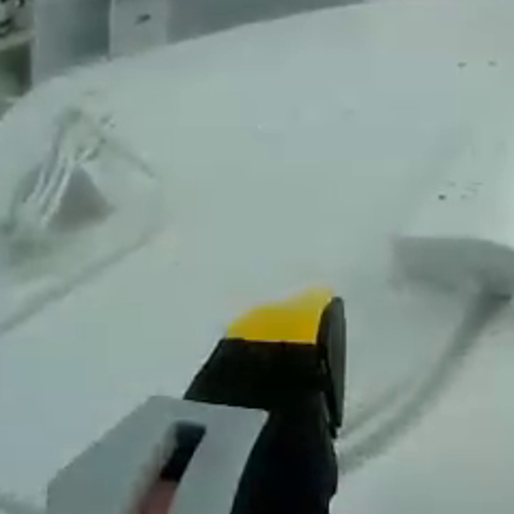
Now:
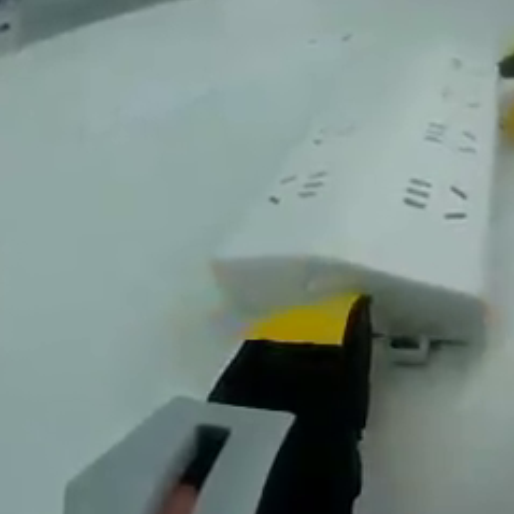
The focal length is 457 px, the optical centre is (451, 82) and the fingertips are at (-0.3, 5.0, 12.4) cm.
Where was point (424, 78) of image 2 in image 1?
out of view
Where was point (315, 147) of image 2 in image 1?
[471, 159]
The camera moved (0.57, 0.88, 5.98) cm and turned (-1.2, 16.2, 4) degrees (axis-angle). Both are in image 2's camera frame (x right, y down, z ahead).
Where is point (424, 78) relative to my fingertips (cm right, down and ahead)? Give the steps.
In image 1: out of view, so can't triangulate
Depth by eye ≈ 22.6 cm
Right of the camera = (x − centre x) × depth / focal length = (424 − 451) × 22.6 / 457 = -1.3 cm
Down from the camera = (y − centre y) × depth / focal length = (78 − 82) × 22.6 / 457 = -0.2 cm
Offset = (right, down, depth) − fingertips = (-1.3, -0.2, 22.6) − (-0.3, 5.0, 12.4) = (-1.0, -5.2, 10.2) cm
Between the fingers? no
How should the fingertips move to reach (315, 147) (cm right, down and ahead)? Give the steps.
In image 1: (471, 159)
Lens distortion: too large to triangulate
Depth by eye ≈ 16.4 cm
Right of the camera ≈ -5.1 cm
Down from the camera ≈ 2.4 cm
Offset = (right, down, depth) − fingertips = (-5.1, 2.4, 16.4) − (-0.3, 5.0, 12.4) = (-4.8, -2.6, 4.0) cm
Between the fingers? no
